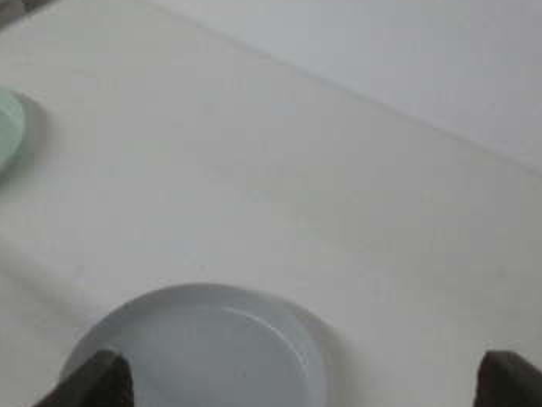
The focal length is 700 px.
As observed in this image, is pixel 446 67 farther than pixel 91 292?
Yes

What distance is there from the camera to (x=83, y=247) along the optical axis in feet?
1.962

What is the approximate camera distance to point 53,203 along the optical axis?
2.078ft

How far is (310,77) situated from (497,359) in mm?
666

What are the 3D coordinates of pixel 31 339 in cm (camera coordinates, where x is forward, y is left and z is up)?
(53.5, 18.1, -10.3)

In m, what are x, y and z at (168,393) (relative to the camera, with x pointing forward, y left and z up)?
(0.496, 0.072, -0.134)

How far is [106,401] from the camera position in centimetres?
9.9

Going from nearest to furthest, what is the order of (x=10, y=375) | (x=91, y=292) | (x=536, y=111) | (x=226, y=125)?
(x=10, y=375) < (x=91, y=292) < (x=536, y=111) < (x=226, y=125)

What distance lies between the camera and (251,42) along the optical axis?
0.811m

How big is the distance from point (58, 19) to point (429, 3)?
0.449 metres

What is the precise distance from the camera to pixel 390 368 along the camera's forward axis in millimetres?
514

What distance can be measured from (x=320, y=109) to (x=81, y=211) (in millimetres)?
258

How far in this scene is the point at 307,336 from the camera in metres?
0.517

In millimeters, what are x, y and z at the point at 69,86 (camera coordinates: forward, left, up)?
(752, 214, 124)

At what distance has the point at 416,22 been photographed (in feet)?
2.163

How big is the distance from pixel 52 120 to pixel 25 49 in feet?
0.458

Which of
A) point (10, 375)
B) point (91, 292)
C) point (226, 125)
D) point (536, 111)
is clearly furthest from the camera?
point (226, 125)

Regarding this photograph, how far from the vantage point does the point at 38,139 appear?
0.694 meters

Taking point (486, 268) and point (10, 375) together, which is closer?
point (10, 375)

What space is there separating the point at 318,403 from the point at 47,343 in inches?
8.22

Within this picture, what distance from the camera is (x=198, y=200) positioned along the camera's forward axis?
0.634 metres

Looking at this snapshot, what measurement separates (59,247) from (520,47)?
1.411 feet
